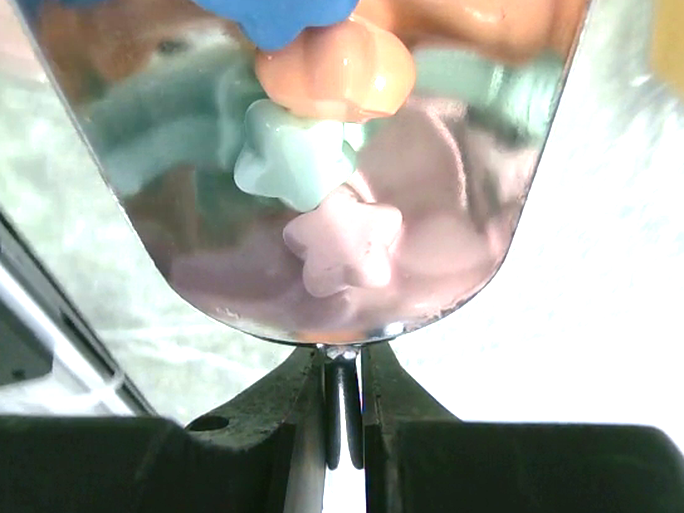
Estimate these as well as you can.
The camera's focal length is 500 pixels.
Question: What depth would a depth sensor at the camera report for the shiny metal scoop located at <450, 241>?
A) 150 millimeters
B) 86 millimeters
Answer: B)

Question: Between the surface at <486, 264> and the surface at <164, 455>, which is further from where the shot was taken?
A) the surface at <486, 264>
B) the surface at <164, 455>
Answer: A)

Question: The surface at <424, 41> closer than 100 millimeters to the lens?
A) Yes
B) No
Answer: A)

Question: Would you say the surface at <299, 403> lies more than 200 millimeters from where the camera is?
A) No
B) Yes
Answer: A)

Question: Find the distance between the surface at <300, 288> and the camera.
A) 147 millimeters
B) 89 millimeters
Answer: B)

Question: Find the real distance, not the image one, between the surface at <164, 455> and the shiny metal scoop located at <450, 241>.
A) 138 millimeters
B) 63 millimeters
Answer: B)

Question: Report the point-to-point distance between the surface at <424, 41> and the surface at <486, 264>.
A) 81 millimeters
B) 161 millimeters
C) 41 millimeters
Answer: C)

